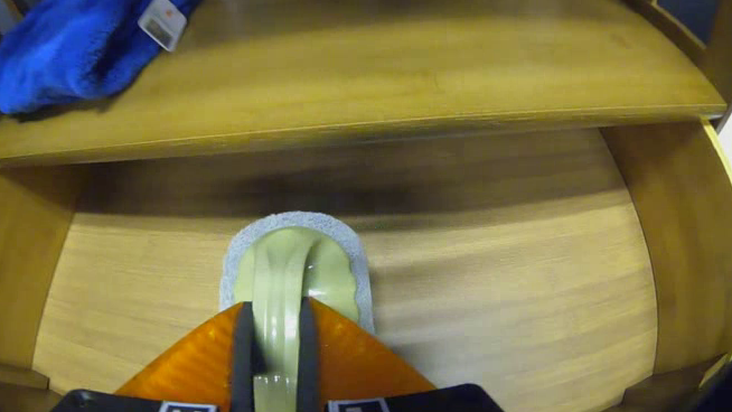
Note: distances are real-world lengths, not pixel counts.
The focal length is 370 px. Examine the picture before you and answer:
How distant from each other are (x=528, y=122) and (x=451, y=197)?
127mm

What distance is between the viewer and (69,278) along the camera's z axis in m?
0.252

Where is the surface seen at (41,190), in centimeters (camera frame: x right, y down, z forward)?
(-29.3, -0.5, 24.0)

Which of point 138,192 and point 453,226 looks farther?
point 138,192

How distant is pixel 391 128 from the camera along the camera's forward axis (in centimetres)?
15.4

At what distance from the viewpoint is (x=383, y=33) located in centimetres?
19.4

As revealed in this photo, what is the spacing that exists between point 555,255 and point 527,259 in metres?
0.025

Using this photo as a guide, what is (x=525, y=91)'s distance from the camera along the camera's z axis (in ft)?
0.512

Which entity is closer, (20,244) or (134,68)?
(134,68)

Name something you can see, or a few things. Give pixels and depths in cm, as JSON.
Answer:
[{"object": "desk", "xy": [401, 69], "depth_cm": 17.2}]

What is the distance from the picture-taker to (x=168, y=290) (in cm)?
24.5

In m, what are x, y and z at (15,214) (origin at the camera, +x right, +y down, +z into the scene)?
(-0.296, 0.022, 0.209)

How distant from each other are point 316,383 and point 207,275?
0.632ft

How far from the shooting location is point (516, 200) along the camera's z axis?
270 millimetres

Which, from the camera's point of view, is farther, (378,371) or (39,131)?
(39,131)

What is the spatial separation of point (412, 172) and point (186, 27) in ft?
0.747

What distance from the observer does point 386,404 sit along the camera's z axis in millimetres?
73

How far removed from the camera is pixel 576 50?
0.173 meters
